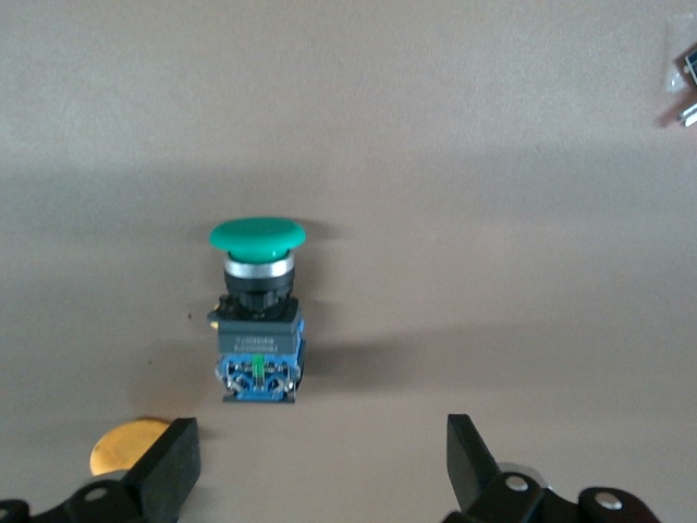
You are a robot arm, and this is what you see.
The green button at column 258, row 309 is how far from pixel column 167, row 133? 8.5 cm
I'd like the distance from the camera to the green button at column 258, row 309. 17.5 cm
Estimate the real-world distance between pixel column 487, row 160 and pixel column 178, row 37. 13.9 cm
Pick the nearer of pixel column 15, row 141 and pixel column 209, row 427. pixel column 15, row 141
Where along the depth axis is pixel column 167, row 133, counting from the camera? 17.9 cm
